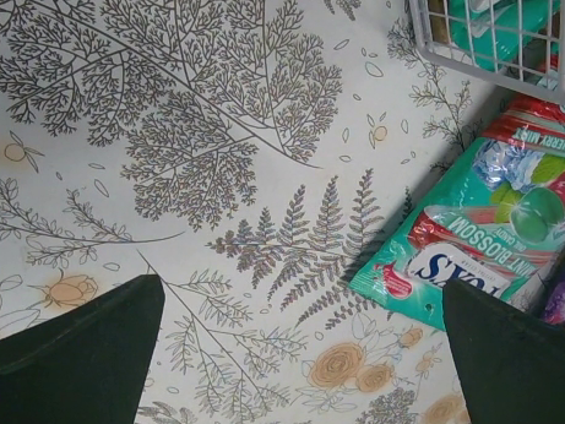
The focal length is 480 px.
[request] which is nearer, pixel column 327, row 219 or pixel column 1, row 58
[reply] pixel column 1, row 58
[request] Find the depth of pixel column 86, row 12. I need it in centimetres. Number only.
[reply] 16.9
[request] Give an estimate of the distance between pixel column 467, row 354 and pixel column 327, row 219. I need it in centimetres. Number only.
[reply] 13.4
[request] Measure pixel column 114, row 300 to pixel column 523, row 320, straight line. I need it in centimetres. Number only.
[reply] 9.6
